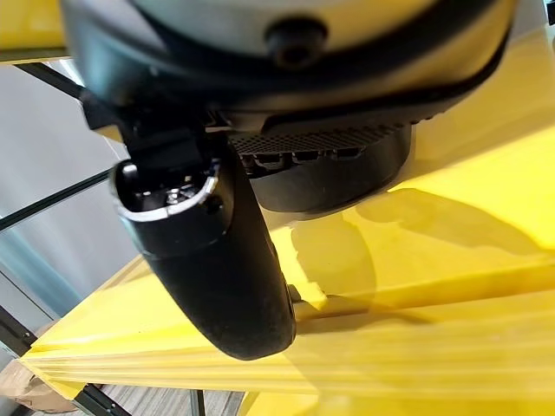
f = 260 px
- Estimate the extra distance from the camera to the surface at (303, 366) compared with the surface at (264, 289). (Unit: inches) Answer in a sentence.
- The surface at (303, 366) is farther by 1.6 inches.
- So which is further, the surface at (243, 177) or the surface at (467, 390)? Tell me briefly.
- The surface at (467, 390), by depth.
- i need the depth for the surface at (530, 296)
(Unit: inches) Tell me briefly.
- About 3.3 inches.
